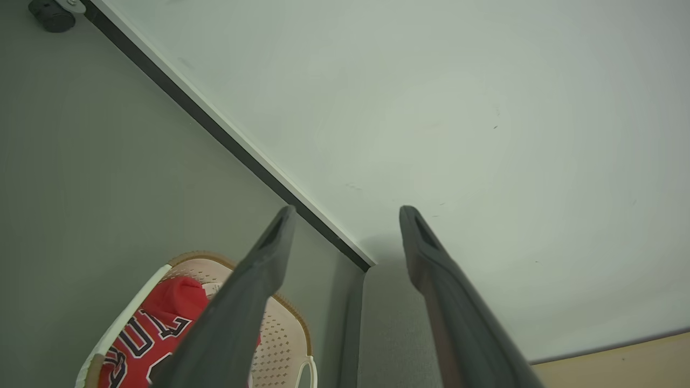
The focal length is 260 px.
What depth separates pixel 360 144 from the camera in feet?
2.103

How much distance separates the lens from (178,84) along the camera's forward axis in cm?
55.9

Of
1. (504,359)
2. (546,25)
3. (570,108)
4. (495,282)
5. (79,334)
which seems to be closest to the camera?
(504,359)

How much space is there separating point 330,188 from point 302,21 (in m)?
0.394

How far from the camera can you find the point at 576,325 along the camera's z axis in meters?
1.108

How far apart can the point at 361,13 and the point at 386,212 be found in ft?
1.614

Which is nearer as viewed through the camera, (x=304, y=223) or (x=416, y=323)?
(x=416, y=323)

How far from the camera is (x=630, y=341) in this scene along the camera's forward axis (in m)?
1.177

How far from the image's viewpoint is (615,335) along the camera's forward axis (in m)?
1.149

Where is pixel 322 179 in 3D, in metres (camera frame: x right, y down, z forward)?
(-0.067, -0.073, 0.711)

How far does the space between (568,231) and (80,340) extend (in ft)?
3.717

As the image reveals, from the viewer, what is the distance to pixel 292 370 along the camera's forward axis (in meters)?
0.446

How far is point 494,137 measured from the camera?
0.605 meters

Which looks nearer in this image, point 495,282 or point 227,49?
point 227,49

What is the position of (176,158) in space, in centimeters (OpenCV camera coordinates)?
(-36.9, -10.4, 55.2)

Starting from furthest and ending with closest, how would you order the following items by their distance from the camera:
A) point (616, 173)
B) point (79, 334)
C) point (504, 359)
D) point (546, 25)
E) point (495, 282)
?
point (495, 282) → point (616, 173) → point (546, 25) → point (79, 334) → point (504, 359)

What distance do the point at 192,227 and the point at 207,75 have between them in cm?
33.4

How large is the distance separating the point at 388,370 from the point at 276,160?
1.845 feet

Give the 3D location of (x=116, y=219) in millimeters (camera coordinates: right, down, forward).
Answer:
(-387, 23, 419)

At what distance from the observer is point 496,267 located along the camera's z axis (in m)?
0.891

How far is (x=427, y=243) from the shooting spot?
0.085 metres

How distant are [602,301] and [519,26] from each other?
3.695ft

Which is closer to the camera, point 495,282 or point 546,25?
point 546,25
